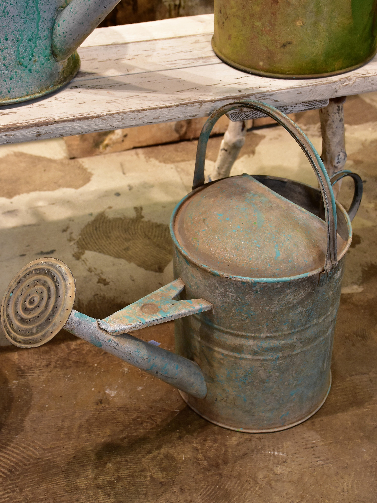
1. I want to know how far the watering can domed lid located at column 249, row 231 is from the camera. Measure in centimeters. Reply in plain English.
The camera sees the watering can domed lid located at column 249, row 231 at a depth of 90.9 centimeters.
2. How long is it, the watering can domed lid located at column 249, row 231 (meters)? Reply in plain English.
Based on the photo, the length of the watering can domed lid located at column 249, row 231 is estimated at 0.190 meters.
